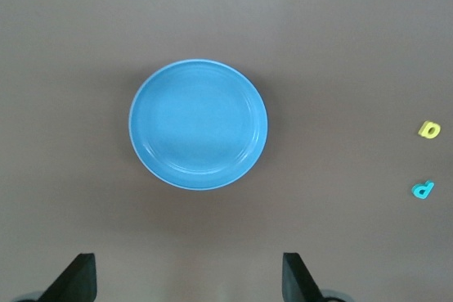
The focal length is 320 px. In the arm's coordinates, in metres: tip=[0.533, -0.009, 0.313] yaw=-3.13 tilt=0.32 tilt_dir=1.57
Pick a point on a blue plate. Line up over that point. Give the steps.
Blue plate: pixel (199, 118)
Going straight down, the gripper lands at: (202, 96)
Gap right in the image ≈ -0.005 m
Gap up in the image ≈ -0.032 m
Image right, in the arm's axes = (cos(yaw), sin(yaw)) = (cos(-3.13), sin(-3.13)) = (-1.000, -0.012)
Image up, in the arm's axes = (-sin(yaw), cos(yaw)) = (0.012, -1.000)
Move = gap right × image right + gap up × image up = -0.005 × (-1.000, -0.012) + (-0.032) × (0.012, -1.000) = (0.005, 0.032) m
Goal = tip + move = (0.533, -0.009) + (0.005, 0.032) = (0.538, 0.023) m
Distance to move = √(0.005² + 0.032²) = 0.032 m
Lined up to begin with (within 0.02 m)? 0.032 ≥ 0.02, so no
